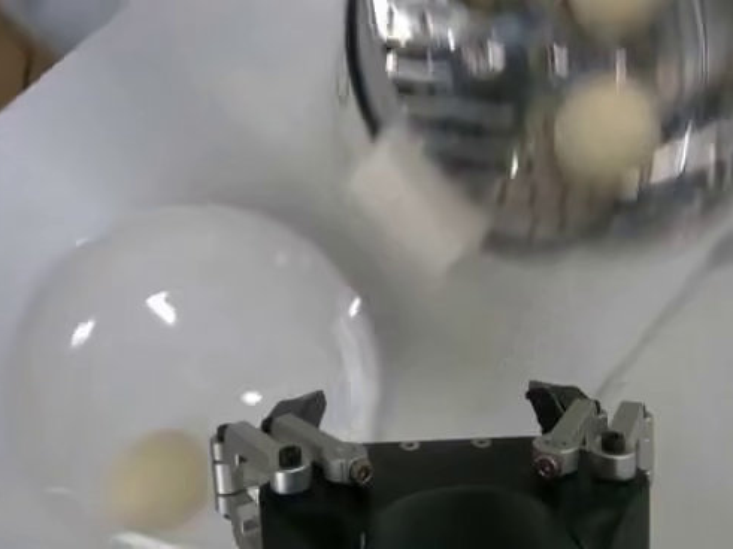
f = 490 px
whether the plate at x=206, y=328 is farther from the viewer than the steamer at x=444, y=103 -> Yep
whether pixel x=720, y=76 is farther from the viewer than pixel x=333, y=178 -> Nope
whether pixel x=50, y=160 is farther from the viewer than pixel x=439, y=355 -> Nope
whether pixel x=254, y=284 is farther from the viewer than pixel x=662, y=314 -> Nope
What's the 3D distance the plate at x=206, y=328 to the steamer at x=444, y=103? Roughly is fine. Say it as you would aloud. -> Twenty-nine centimetres
